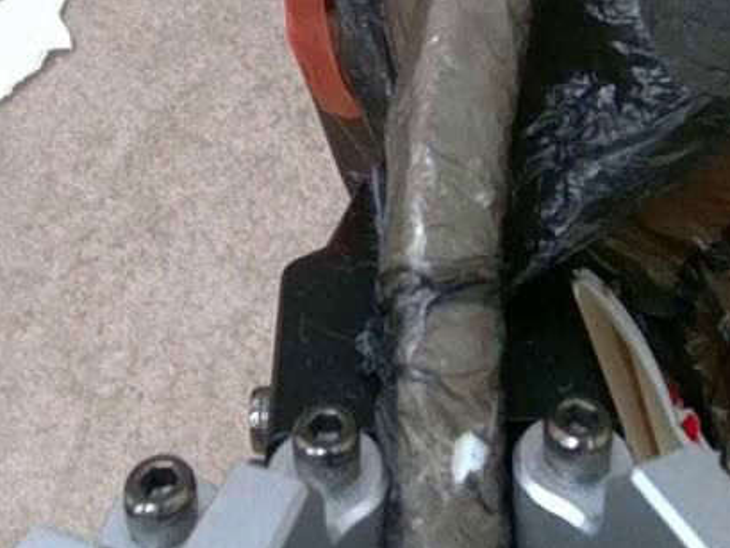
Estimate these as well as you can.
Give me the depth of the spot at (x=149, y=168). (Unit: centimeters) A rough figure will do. around 72 cm
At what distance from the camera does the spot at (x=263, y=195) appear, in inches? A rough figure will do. around 28 in
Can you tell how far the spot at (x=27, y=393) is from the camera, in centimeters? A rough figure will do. around 64 cm
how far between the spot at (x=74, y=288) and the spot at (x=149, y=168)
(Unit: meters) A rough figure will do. around 0.10 m
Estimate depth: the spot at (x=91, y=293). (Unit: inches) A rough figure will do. around 27 in
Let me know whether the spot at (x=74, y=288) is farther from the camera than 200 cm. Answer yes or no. no
